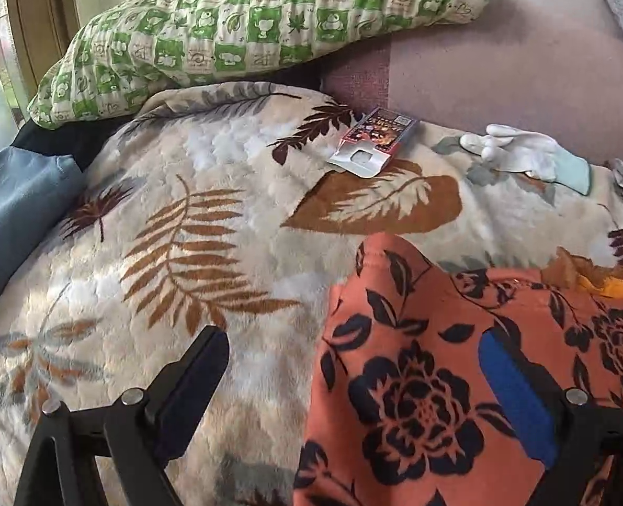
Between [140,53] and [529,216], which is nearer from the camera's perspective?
[529,216]

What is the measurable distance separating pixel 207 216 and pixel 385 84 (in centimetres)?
27.7

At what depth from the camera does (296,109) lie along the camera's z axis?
0.353 metres

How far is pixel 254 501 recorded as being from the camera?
0.138 meters

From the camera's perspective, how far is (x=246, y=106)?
370 mm

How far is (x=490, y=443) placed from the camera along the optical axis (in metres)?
0.129

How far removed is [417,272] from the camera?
0.566ft

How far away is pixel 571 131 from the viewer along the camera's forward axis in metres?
0.292

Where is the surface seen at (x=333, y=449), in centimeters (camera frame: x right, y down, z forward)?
(0.8, 9.0, 12.7)

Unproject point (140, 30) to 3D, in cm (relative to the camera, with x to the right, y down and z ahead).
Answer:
(-22.1, -26.4, 28.1)

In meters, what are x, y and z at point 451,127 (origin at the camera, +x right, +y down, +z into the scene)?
(0.174, -0.159, 0.356)

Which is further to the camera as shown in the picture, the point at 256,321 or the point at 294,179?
the point at 294,179

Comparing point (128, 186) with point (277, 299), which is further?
point (128, 186)

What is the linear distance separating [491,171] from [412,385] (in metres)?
0.262

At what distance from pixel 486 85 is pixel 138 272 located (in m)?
0.431

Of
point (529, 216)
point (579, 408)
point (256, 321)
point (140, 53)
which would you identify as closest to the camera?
point (579, 408)

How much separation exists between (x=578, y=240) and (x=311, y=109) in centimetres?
33.0

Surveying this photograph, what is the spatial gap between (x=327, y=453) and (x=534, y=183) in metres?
0.338

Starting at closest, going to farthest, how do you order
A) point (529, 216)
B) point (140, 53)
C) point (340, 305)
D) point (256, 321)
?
1. point (340, 305)
2. point (256, 321)
3. point (529, 216)
4. point (140, 53)

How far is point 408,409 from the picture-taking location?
0.472 ft

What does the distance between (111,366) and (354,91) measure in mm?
409

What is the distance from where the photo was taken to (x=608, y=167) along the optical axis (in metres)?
0.283

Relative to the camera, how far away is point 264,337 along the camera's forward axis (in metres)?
0.205
